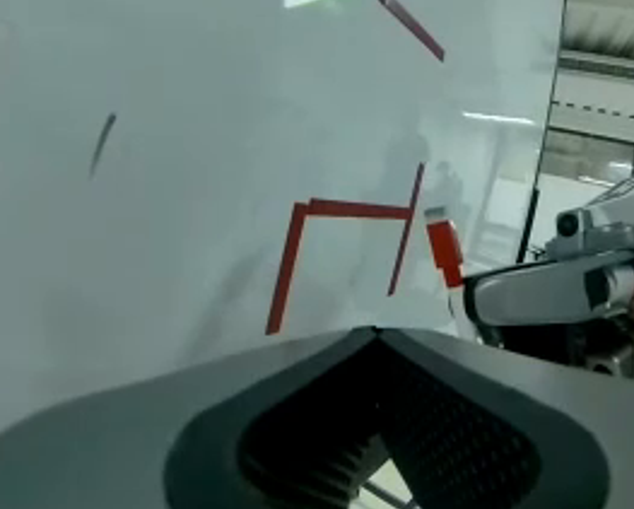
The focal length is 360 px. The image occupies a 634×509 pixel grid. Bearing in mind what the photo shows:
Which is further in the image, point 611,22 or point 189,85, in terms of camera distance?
point 611,22

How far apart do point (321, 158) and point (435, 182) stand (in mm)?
170

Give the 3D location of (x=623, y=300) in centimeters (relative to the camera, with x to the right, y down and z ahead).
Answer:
(17.4, 3.7, 17.2)

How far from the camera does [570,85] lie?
315.9 centimetres

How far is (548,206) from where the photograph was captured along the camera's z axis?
13.529ft

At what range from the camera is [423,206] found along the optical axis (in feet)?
1.084

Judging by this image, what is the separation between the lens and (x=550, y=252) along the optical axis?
24.4cm

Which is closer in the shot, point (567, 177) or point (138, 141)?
point (138, 141)

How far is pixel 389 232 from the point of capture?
29.7 centimetres

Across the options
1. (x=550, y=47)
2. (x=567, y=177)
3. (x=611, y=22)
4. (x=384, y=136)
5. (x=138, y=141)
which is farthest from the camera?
(x=567, y=177)

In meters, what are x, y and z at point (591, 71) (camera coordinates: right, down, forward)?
(2.608, -1.631, 2.536)

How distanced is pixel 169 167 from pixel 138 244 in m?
0.034

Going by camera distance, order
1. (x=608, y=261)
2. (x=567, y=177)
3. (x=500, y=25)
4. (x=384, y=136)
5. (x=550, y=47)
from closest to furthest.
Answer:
(x=608, y=261), (x=384, y=136), (x=500, y=25), (x=550, y=47), (x=567, y=177)

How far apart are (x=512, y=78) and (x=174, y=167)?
1.671ft

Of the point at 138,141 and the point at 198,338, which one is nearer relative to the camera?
the point at 138,141

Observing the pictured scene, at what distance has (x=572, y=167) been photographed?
4.163 metres

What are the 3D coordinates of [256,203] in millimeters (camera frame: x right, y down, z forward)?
(-31, -25, 186)

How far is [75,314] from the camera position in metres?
0.137

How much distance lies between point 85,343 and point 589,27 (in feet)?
12.138

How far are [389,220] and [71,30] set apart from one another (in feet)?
0.805

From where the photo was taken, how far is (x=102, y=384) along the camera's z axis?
0.155 metres

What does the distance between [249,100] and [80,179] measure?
80 mm

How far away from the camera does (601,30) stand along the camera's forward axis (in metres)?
2.133
